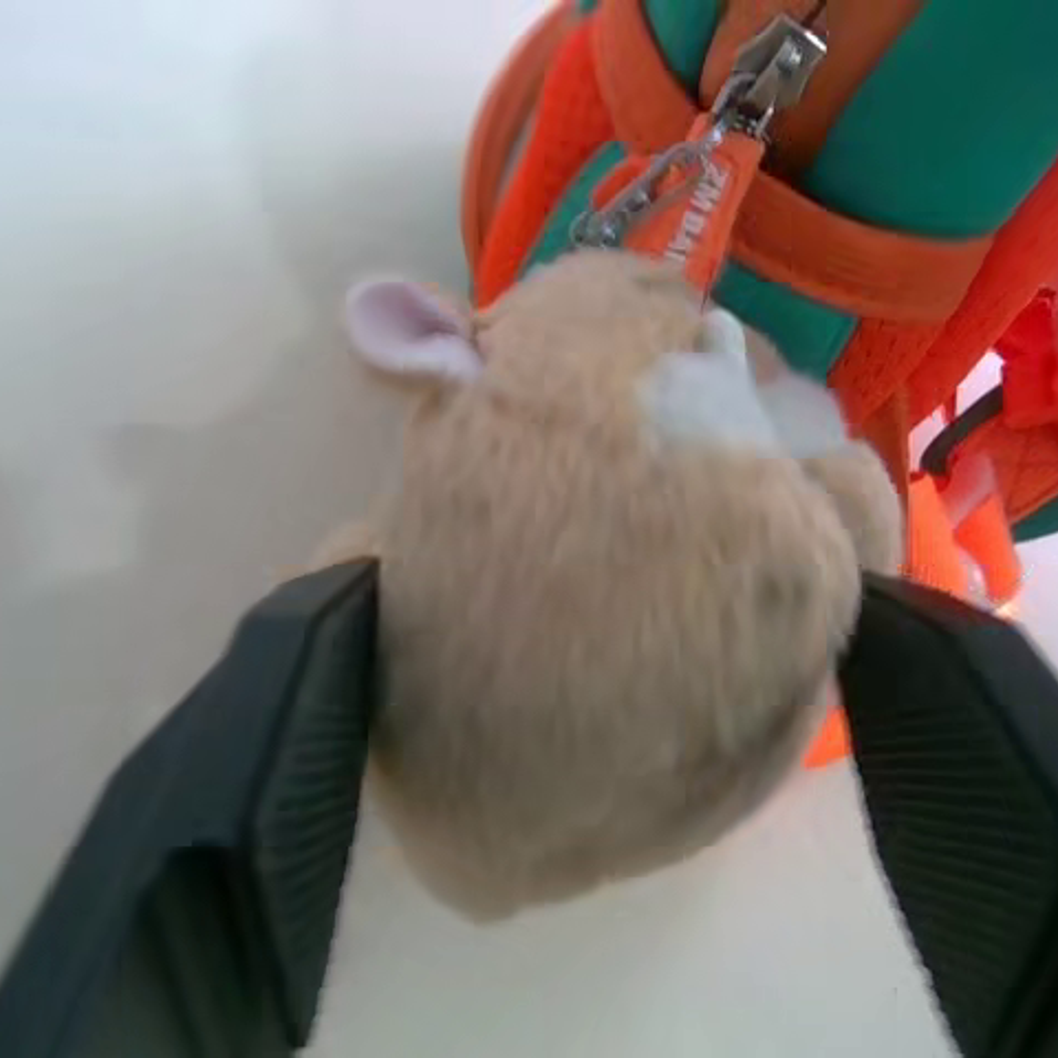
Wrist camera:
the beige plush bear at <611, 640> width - 0.06 meters
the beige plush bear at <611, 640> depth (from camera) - 0.08 meters
